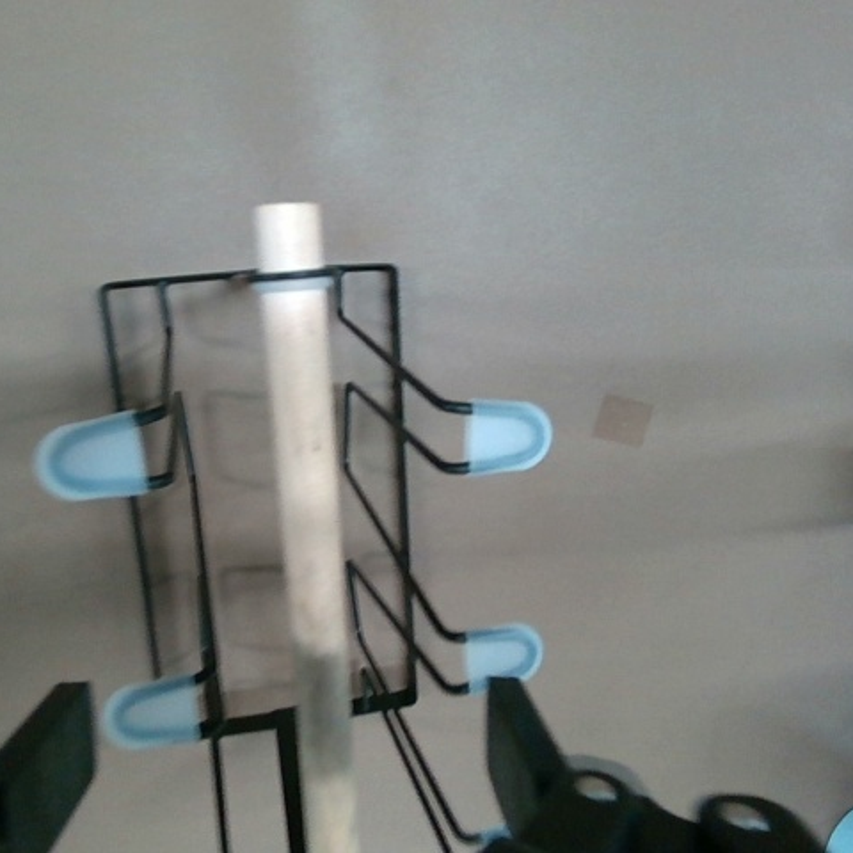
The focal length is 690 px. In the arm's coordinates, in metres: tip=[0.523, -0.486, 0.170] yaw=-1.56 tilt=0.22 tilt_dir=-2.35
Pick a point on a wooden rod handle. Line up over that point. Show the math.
Wooden rod handle: pixel (299, 516)
Going straight down, the gripper lands at: (279, 613)
Gap right in the picture ≈ 0.006 m
Gap up in the picture ≈ 0.031 m
Picture right, in the arm's axes = (cos(yaw), sin(yaw)) = (cos(-1.56), sin(-1.56)) = (0.011, -1.000)
Picture up, in the arm's axes = (-sin(yaw), cos(yaw)) = (1.000, 0.011)
Move = gap right × picture right + gap up × picture up = 0.006 × (0.011, -1.000) + 0.031 × (1.000, 0.011) = (0.031, -0.006) m
Goal = tip + move = (0.523, -0.486) + (0.031, -0.006) = (0.554, -0.492) m
Length of the move = √(0.031² + (-0.006)²) = 0.032 m
Lined up before the move (within 0.02 m)? 0.032 ≥ 0.02, so no
